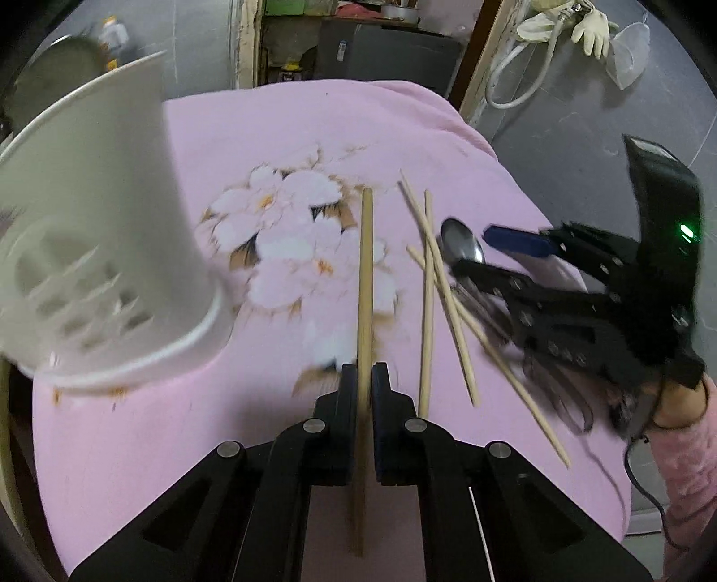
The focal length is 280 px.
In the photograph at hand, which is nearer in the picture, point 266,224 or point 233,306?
point 233,306

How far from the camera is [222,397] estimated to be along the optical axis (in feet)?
0.379

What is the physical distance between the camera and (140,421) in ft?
0.321

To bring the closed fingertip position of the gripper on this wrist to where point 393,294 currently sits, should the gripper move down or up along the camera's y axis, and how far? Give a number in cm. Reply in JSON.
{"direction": "up", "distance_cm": 3.9}

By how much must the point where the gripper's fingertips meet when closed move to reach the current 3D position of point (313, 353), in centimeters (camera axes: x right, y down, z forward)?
(-2.3, -0.9, 0.2)

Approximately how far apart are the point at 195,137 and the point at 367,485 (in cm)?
33.7

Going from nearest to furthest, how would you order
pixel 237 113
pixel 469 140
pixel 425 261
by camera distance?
1. pixel 425 261
2. pixel 237 113
3. pixel 469 140

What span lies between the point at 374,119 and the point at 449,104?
15.0 centimetres

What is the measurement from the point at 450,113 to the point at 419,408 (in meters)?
0.393

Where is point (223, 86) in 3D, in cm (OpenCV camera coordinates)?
(-34.6, -54.7, 47.0)

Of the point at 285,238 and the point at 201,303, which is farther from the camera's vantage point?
the point at 285,238

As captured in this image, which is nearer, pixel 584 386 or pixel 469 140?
pixel 584 386

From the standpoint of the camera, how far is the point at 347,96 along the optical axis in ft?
0.986

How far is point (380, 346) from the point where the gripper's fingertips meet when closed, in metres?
0.021

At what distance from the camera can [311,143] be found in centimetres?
23.3

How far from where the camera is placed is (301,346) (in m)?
0.134

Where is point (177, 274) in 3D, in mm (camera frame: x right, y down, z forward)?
(-66, -10, 84)

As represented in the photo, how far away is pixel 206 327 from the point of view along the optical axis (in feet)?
0.365

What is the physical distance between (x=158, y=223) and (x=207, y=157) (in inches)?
7.63

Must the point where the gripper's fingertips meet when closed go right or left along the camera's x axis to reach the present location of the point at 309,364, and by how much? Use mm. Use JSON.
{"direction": "left", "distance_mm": 24}

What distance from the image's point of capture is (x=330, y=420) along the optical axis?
0.084 m

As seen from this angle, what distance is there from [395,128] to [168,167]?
0.290 meters

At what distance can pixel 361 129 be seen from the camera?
26.3 cm

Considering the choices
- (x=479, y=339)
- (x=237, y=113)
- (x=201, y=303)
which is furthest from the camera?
(x=237, y=113)

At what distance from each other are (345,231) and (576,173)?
0.771m

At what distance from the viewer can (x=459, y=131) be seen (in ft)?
0.964

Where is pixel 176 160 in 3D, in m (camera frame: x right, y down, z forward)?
(-0.177, -0.137, 0.196)
